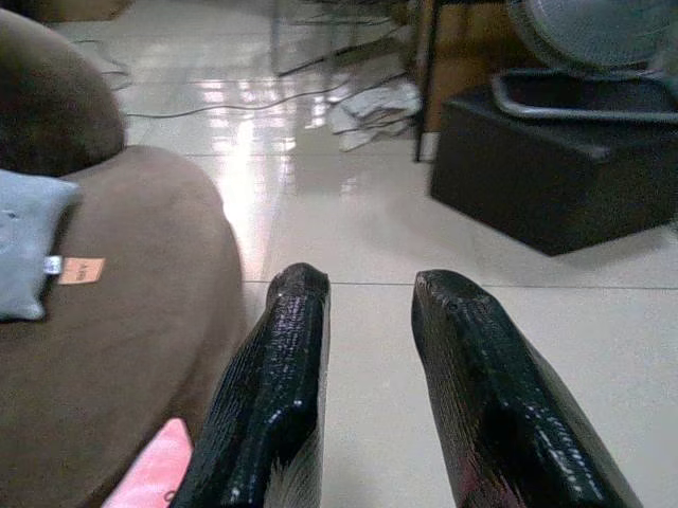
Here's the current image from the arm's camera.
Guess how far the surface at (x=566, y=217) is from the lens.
The picture puts the surface at (x=566, y=217) at a depth of 93.7 cm.
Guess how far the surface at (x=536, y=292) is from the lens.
The picture puts the surface at (x=536, y=292) at a depth of 95.4 cm.
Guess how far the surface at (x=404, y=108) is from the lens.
The picture puts the surface at (x=404, y=108) at a depth of 134.8 cm.
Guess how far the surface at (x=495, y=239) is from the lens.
The picture puts the surface at (x=495, y=239) at a depth of 107.1 cm.
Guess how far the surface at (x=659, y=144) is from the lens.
The picture puts the surface at (x=659, y=144) at a depth of 86.5 cm.
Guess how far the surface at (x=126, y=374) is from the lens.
The picture puts the surface at (x=126, y=374) at a depth of 48.1 cm.
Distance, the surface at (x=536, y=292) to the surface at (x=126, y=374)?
The estimated distance from the surface at (x=126, y=374) to the surface at (x=536, y=292) is 82.5 cm.
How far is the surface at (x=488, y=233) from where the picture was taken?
Along the camera's viewing axis, the surface at (x=488, y=233) is 108.7 cm out.
